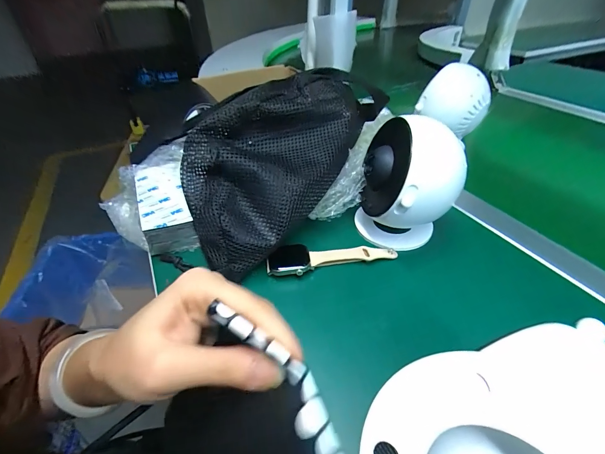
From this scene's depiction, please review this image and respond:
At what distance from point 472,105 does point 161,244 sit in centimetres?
43.8

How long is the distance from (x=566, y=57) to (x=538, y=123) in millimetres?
655

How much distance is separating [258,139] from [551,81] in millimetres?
1313

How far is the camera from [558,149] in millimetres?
618

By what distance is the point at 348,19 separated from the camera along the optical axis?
491 mm

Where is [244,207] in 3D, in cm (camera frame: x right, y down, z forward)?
(-5.3, -1.8, 27.4)

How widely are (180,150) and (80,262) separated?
0.934 metres

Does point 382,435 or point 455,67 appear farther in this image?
point 455,67

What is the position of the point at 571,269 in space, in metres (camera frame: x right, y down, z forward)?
(0.275, 0.044, 0.304)

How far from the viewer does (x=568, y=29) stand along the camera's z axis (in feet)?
4.684

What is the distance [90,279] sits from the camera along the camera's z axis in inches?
41.63

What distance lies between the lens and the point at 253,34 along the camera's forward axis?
1.312 meters

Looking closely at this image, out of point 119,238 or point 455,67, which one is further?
point 119,238

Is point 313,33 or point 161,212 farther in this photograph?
point 313,33

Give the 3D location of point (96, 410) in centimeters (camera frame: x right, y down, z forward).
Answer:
(-15.5, 13.8, 22.4)

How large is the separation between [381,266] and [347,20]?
42.8 cm

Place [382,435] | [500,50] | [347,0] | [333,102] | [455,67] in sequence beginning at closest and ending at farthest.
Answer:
[382,435], [333,102], [455,67], [347,0], [500,50]

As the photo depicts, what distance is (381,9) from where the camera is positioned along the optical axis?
1802 millimetres

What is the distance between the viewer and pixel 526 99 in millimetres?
688

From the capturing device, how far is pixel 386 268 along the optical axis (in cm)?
30.0

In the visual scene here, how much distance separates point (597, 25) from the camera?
139.5 cm

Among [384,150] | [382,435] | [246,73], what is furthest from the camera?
[246,73]

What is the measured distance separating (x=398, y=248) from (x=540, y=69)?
1.231m
